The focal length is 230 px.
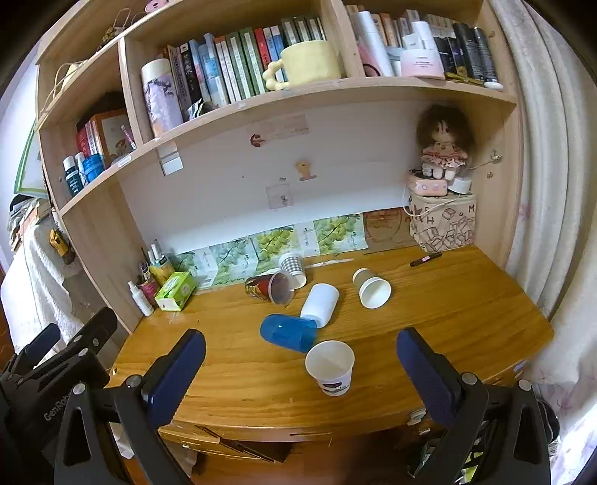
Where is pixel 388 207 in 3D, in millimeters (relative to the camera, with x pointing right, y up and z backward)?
(266, 172, -665)

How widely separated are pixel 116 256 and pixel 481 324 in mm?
996

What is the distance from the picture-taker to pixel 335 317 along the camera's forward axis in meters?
0.49

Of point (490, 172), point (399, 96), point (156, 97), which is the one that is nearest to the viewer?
point (156, 97)

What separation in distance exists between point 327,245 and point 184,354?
0.67 metres

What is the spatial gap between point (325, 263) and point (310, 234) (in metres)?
0.11

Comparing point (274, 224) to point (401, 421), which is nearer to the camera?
point (401, 421)

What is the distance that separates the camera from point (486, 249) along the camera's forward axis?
509 millimetres

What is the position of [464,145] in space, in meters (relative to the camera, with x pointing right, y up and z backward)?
(0.428, 0.312, -0.438)

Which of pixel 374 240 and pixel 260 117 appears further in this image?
pixel 374 240

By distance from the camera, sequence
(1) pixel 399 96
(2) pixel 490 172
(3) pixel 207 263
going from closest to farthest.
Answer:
1. (2) pixel 490 172
2. (1) pixel 399 96
3. (3) pixel 207 263

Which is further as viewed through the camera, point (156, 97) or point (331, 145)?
point (331, 145)

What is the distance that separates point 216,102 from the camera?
1.215 feet

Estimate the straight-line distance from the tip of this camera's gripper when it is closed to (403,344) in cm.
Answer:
5.7

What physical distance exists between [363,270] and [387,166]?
327 millimetres

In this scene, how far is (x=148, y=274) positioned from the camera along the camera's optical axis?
63.3 centimetres

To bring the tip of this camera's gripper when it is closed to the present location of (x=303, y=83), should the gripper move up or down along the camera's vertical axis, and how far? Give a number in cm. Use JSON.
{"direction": "up", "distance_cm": 31.7}

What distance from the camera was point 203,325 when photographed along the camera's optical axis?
55.5 cm

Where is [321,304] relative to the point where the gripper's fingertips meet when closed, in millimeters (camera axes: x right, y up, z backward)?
(37, -48, -333)

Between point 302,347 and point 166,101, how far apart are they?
0.52m

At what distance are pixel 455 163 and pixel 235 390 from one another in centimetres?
72.7

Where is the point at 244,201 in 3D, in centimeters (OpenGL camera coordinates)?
(-17.0, 18.4, -65.6)

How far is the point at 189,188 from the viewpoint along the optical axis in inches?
24.56

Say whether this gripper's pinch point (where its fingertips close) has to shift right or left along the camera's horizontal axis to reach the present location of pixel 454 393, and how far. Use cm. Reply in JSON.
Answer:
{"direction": "right", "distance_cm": 5.3}

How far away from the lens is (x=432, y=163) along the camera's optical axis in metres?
0.51

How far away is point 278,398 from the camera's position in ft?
1.15

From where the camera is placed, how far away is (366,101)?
493mm
